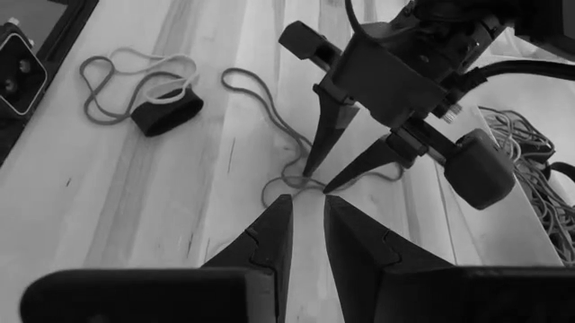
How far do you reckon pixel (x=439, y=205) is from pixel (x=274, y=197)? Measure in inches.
6.6 inches

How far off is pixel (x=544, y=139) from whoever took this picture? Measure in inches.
13.3 inches

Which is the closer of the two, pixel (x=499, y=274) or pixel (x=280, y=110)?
pixel (x=499, y=274)

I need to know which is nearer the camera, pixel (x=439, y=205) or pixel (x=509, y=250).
pixel (x=509, y=250)

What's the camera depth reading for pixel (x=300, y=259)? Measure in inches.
8.9 inches

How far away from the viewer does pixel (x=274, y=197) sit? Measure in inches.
9.6 inches

